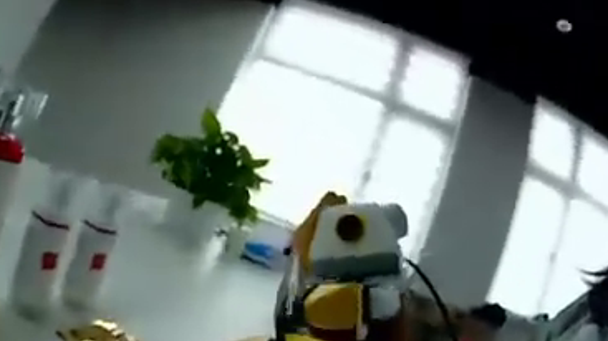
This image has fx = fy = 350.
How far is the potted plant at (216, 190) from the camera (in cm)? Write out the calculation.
Real size ≈ 31.4 cm
Endpoints: (184, 136), (237, 224)
Size in the image = √((237 - 184)² + (224 - 136)²) = 103 px
Depth = focal length · real size / size in the image = 350 · 31.4 / 103 = 106.7 cm
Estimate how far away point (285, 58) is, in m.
2.72
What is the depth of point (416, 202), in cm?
240.2
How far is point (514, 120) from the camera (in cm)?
235.2
